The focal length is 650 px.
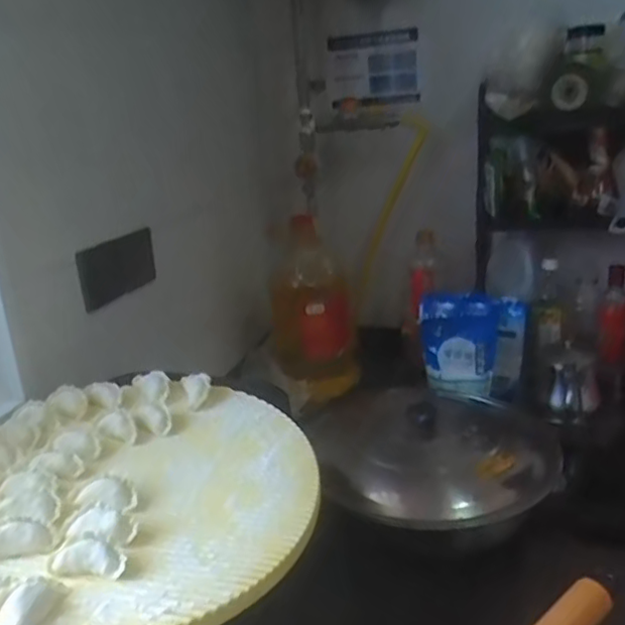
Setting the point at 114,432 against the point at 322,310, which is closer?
the point at 114,432

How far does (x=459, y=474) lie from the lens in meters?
0.795

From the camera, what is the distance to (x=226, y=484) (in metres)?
0.624

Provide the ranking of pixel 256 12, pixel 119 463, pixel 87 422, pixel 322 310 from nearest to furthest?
pixel 119 463
pixel 87 422
pixel 322 310
pixel 256 12

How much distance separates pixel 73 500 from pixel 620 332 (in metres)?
1.046

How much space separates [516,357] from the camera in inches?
44.57

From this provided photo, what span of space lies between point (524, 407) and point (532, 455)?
0.134 metres

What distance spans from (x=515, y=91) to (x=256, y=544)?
3.256 feet

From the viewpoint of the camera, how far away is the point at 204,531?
567mm

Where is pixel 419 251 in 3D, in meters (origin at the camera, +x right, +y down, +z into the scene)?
(0.210, -0.119, 1.265)

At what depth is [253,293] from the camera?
1.318 m

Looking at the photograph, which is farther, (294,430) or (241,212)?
(241,212)

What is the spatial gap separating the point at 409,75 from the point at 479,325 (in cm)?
58.2

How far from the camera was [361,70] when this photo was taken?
1393 mm

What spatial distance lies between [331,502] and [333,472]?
0.290 ft

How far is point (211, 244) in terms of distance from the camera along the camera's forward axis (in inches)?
51.30

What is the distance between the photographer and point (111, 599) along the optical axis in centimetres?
49.9

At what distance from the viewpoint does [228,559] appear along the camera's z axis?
0.537m

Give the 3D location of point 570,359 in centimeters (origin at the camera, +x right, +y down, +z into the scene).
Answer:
(41.0, 7.5, 102.7)

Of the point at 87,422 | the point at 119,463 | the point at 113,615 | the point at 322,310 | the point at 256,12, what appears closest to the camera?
the point at 113,615

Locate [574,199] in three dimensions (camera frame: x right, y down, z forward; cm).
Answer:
(52.0, -22.5, 128.3)

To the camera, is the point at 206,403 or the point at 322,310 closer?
the point at 206,403

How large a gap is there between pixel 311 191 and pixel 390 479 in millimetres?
710
